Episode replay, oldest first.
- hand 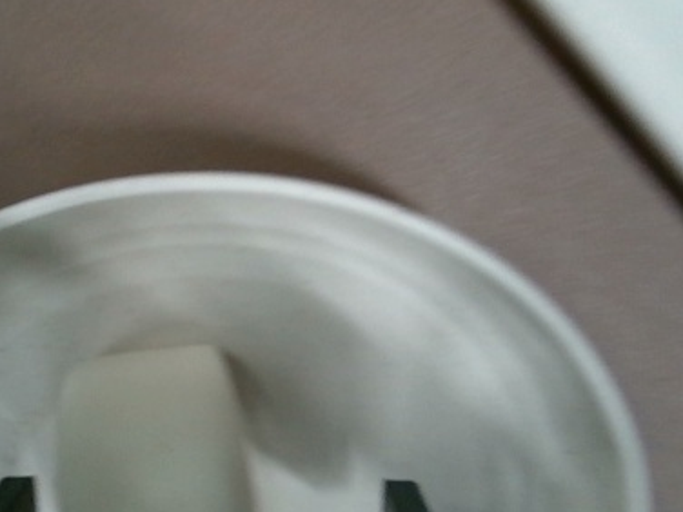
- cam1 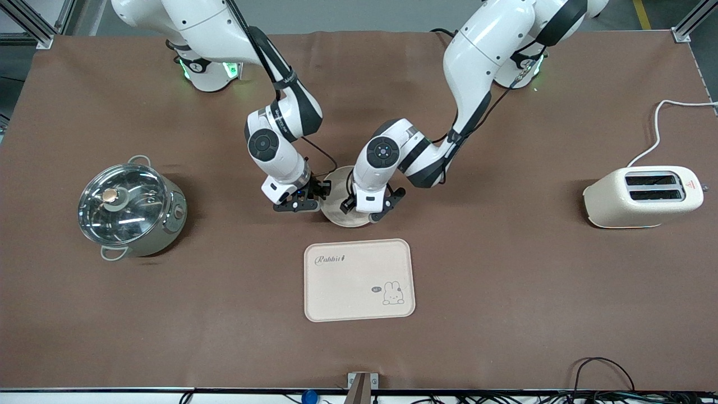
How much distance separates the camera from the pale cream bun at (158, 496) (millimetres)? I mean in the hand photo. approx. 135 millimeters
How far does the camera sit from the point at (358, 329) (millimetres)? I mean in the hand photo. approx. 158 millimeters
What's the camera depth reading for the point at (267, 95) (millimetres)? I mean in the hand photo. approx. 141 millimeters
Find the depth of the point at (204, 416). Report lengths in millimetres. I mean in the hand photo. approx. 143 millimeters
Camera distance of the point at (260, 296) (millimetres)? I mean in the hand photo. approx. 151 millimeters
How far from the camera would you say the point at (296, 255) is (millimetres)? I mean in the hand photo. approx. 148 millimeters
